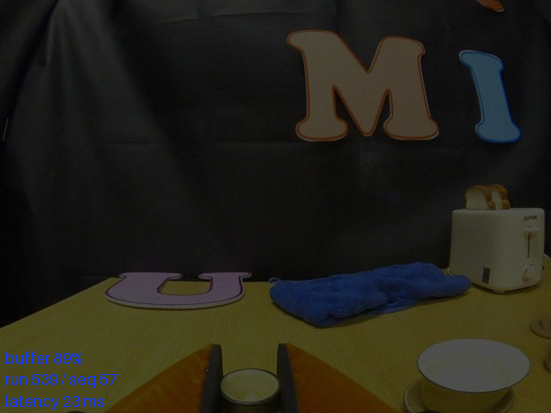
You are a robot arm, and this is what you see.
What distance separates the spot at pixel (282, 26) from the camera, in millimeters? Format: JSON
{"answer_mm": 723}

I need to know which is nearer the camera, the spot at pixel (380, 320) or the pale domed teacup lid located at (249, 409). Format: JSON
{"answer": "pale domed teacup lid located at (249, 409)"}

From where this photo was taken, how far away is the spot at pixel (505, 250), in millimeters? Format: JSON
{"answer_mm": 468}

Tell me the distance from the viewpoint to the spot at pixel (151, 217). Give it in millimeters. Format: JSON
{"answer_mm": 730}

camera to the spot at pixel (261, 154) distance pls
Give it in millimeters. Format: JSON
{"answer_mm": 739}

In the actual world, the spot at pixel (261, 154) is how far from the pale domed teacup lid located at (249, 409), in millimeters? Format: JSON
{"answer_mm": 683}

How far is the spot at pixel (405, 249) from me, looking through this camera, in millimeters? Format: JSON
{"answer_mm": 749}

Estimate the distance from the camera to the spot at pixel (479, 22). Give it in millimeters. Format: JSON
{"answer_mm": 735}

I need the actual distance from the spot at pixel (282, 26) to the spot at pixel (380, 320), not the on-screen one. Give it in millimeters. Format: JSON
{"answer_mm": 802}

